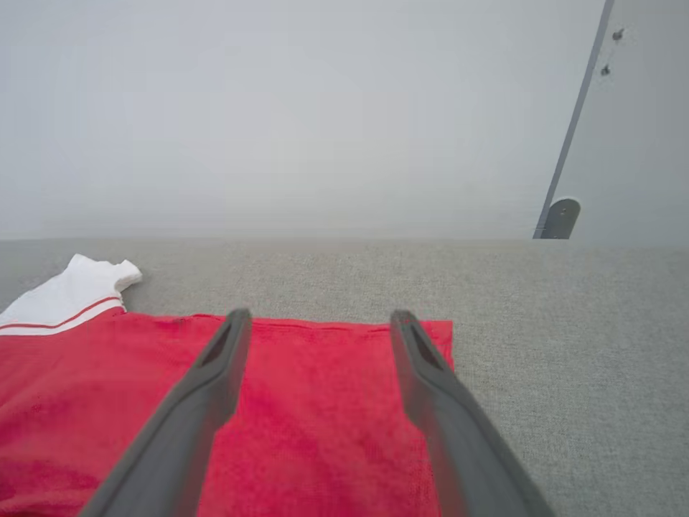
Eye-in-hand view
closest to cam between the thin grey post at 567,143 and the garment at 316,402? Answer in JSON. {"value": "garment"}
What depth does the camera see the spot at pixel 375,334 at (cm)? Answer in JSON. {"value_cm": 26.5}
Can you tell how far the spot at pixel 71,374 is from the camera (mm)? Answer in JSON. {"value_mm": 254}
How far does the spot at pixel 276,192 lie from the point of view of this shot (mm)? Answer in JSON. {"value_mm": 569}
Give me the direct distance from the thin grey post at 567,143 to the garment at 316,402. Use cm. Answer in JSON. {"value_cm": 45.5}
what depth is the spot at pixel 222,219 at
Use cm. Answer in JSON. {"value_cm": 62.0}
